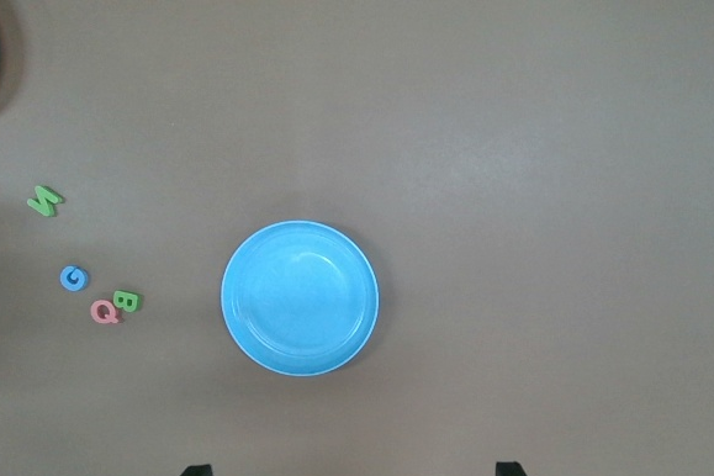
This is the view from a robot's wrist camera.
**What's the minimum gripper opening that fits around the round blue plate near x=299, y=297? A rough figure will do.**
20cm

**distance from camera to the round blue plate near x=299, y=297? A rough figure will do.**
62cm

